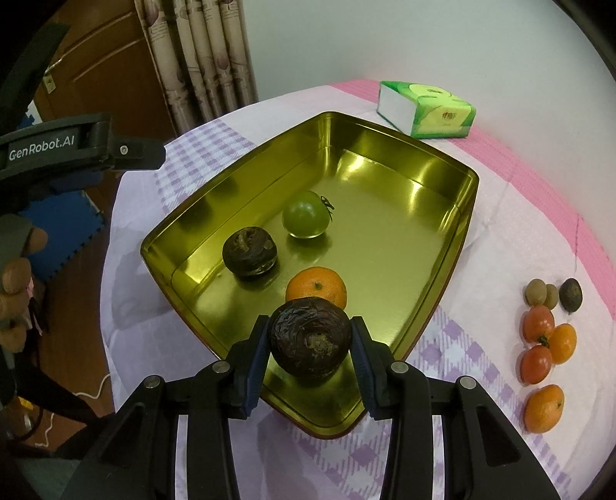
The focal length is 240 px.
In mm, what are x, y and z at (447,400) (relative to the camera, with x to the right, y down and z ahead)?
(47, 48, 61)

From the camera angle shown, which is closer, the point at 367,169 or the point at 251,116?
the point at 367,169

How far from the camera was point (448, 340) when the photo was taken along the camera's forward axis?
5.56 inches

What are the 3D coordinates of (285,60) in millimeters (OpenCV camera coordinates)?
(-85, -726, 623)

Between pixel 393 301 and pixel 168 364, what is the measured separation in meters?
0.17

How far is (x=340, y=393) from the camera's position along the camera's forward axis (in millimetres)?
130

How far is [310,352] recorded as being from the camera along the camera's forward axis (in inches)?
3.87

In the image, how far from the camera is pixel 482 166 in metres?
0.25

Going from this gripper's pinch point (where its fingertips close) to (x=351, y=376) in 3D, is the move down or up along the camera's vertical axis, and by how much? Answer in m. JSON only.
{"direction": "down", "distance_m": 0.036}

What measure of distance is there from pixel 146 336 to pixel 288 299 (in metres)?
0.12

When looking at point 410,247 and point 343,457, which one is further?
point 410,247

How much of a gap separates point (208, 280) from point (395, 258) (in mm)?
148

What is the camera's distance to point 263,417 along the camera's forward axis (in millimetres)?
123

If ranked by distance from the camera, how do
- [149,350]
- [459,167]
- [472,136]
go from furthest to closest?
1. [472,136]
2. [459,167]
3. [149,350]

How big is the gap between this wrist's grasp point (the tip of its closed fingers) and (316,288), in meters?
0.02

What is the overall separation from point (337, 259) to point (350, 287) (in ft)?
0.08

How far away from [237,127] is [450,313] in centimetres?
36.4

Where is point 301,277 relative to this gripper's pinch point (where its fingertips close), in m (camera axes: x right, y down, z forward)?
(-0.006, -0.027, 0.014)

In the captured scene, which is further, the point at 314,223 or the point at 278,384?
the point at 314,223

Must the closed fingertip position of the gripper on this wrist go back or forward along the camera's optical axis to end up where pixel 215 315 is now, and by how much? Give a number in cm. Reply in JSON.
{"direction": "forward", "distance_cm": 3.1}

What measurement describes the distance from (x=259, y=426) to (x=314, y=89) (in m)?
0.53

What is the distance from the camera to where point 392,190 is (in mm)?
217

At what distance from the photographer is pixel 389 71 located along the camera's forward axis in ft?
1.31

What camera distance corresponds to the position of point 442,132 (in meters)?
0.27

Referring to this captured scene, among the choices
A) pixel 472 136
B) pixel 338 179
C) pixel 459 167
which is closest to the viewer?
pixel 459 167

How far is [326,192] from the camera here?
0.22 meters

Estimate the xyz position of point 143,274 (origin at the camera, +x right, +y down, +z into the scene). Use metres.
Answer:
(-0.154, 0.012, 0.182)
